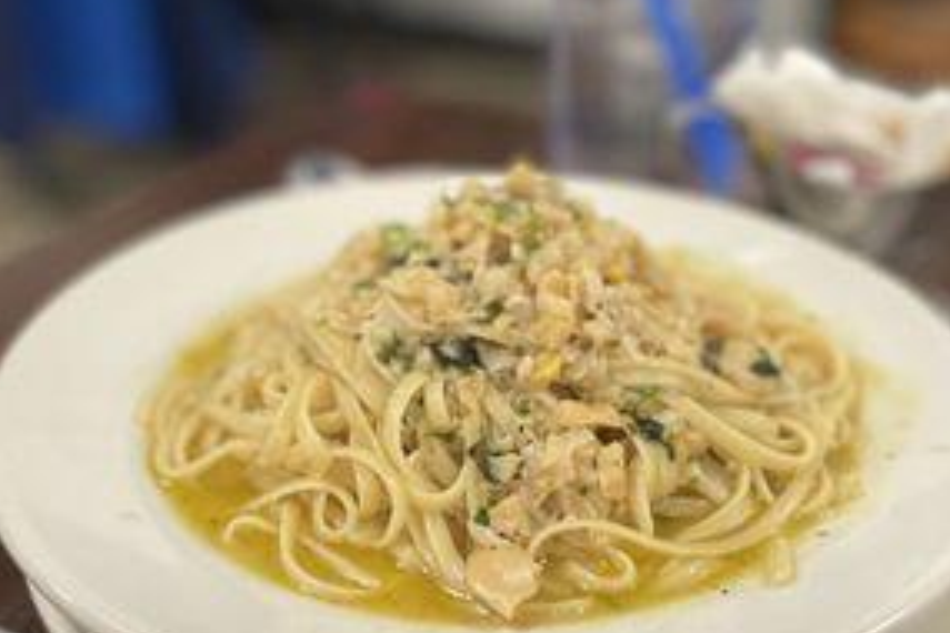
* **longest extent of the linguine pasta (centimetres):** 19.9
